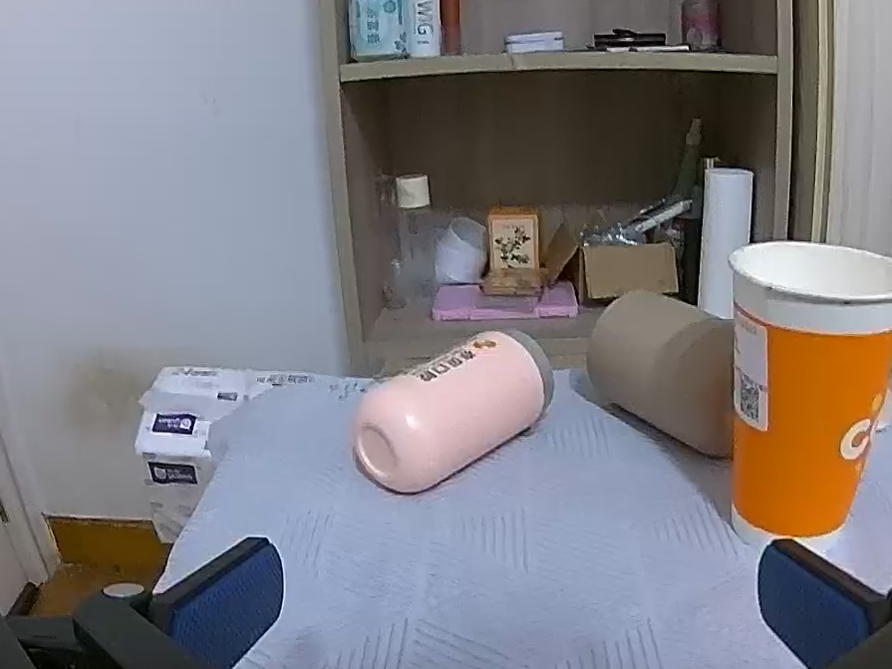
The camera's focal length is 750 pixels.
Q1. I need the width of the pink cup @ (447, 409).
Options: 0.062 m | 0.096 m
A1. 0.062 m

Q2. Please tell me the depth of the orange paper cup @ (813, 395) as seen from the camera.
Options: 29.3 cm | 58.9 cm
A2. 29.3 cm

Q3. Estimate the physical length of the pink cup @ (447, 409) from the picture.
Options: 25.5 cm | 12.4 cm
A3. 12.4 cm

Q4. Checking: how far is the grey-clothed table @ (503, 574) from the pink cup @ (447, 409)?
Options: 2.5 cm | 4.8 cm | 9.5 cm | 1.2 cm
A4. 9.5 cm

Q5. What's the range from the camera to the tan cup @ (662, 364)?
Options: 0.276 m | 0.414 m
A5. 0.414 m

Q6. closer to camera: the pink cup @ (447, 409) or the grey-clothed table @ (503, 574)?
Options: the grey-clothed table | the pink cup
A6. the grey-clothed table

